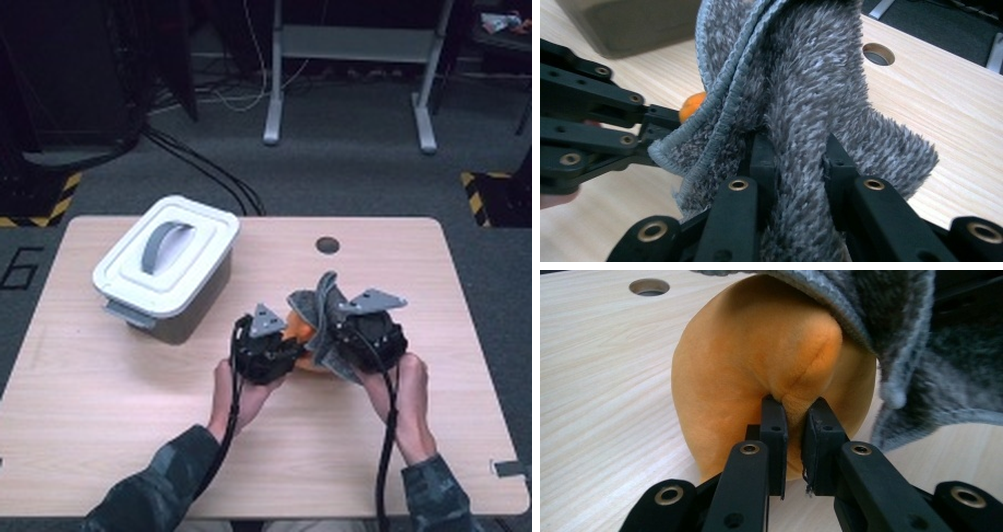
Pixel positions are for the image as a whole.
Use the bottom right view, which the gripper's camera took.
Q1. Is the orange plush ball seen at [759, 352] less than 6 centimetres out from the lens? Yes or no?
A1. no

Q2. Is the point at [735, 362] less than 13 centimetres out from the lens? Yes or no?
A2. yes

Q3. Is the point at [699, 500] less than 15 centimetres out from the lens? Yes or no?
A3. yes

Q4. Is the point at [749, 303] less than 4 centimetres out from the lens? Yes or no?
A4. no

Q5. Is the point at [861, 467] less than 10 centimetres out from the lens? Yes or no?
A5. yes

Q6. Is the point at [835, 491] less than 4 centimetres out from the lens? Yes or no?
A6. no

